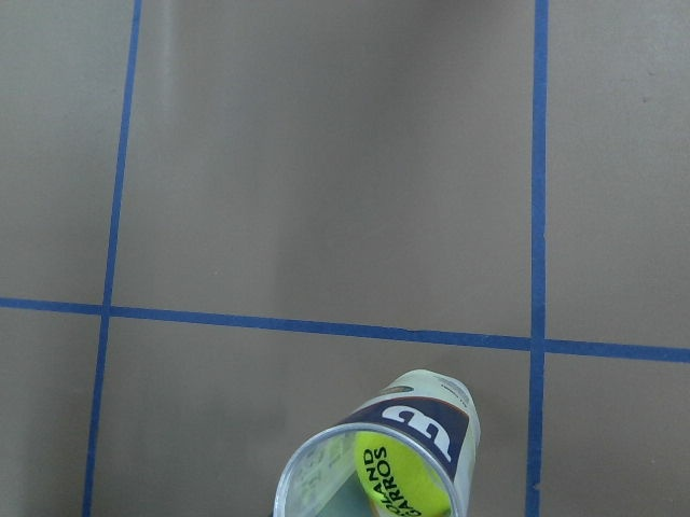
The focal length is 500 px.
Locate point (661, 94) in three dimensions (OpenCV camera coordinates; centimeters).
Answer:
(23.5, -12.1, 36.8)

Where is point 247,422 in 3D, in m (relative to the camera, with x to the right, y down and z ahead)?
(-0.086, 0.146, 0.437)

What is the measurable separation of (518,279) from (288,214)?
202 mm

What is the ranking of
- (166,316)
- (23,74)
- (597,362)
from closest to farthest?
(597,362) < (166,316) < (23,74)

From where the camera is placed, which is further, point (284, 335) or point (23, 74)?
point (23, 74)

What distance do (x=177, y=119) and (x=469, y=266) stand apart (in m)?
0.32

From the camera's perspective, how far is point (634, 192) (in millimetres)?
367

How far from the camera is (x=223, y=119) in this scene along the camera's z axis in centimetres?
47.6

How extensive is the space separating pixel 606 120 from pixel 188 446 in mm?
446

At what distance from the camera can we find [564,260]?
376 millimetres

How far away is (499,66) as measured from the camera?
404 millimetres

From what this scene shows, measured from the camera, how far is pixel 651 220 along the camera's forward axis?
361 millimetres

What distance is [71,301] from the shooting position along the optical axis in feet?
1.66

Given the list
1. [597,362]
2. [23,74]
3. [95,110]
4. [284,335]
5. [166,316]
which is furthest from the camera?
[23,74]

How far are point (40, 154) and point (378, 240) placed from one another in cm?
39.1

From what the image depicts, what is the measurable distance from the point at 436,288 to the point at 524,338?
0.252ft

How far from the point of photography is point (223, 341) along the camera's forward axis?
0.45 meters

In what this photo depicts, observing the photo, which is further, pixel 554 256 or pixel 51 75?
pixel 51 75

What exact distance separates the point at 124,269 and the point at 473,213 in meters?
0.34

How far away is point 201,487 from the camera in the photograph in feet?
1.46

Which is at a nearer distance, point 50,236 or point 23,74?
point 50,236

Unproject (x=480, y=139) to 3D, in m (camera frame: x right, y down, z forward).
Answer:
(0.110, -0.095, 0.403)

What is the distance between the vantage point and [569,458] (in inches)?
14.22
